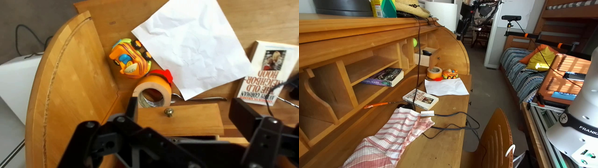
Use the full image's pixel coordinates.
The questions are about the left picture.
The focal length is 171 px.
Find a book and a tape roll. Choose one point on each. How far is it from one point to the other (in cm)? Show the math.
Book: at (266, 72), depth ≈ 46.1 cm
Tape roll: at (154, 85), depth ≈ 49.7 cm
Gap across the image ≈ 30.2 cm
Depth gap = 49.7 - 46.1 = 3.6 cm
Straight-line distance = √(gap across the image² + depth gap²) = √(30.2² + 3.6²) = 30.4 cm
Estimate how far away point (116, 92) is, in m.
0.595
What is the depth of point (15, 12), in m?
1.360
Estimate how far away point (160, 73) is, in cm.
50.1
